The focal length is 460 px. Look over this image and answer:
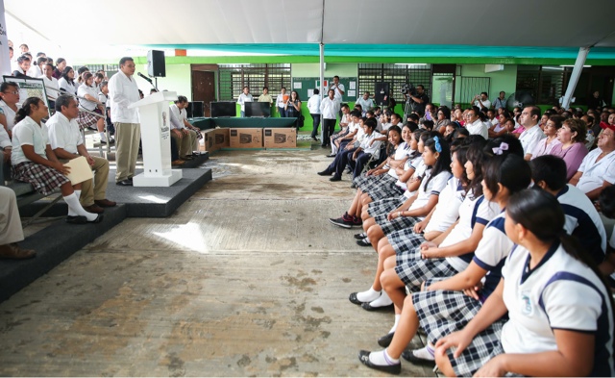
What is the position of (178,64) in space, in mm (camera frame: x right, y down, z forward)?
(-3611, -3464, 12805)

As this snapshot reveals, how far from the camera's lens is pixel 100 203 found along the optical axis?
380cm

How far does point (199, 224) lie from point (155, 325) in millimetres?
1692

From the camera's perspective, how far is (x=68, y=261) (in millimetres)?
2947

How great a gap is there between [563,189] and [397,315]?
87cm

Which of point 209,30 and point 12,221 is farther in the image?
point 209,30

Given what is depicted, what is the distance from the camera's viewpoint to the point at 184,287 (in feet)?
8.42

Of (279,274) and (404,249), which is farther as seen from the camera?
(279,274)

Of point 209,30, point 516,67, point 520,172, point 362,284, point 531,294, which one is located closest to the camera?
point 531,294

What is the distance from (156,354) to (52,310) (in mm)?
760

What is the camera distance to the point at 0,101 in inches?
146

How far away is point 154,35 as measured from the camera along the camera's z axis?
848cm

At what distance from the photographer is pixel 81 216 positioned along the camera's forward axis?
3.35 metres

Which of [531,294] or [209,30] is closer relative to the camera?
[531,294]

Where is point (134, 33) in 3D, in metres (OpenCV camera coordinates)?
(-3.21, -2.88, 8.48)

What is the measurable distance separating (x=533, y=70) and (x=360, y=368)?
44.7 ft

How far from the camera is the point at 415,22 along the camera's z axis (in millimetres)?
7773

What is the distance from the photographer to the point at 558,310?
1093 millimetres

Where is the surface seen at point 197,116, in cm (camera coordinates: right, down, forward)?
(-241, -158, 1004)

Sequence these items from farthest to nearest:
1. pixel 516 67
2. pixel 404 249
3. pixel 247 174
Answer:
1. pixel 516 67
2. pixel 247 174
3. pixel 404 249

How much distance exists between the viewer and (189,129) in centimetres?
689

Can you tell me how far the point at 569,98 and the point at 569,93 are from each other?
93 millimetres

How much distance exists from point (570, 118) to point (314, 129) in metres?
7.27
